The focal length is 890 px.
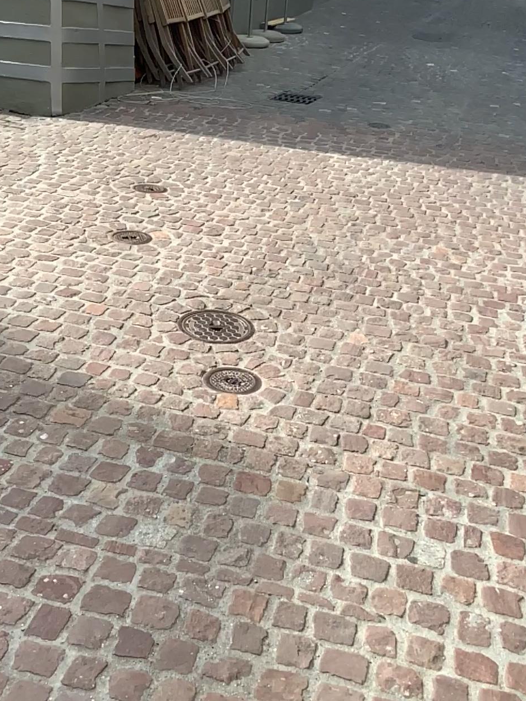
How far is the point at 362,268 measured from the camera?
13.8 feet

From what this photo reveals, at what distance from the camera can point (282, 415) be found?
9.62 feet

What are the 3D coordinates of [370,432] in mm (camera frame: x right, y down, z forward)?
(346, 265, 2898)

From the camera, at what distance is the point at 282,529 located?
2.41m

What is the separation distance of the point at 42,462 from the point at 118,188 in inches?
105

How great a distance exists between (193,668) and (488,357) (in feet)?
6.48

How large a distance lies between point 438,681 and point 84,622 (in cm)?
79

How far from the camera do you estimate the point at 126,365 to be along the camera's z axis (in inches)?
123

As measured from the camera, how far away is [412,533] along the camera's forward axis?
2451 millimetres

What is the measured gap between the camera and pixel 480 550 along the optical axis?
2.42 meters

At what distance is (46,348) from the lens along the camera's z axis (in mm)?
3157

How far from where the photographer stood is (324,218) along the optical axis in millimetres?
4833

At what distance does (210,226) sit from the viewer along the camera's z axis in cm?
450

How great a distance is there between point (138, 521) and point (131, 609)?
0.35 m

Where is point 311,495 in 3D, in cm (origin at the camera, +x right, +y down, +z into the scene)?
(14, 41, 256)

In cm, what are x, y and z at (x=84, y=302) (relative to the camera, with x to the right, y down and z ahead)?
(-71, -19, 353)
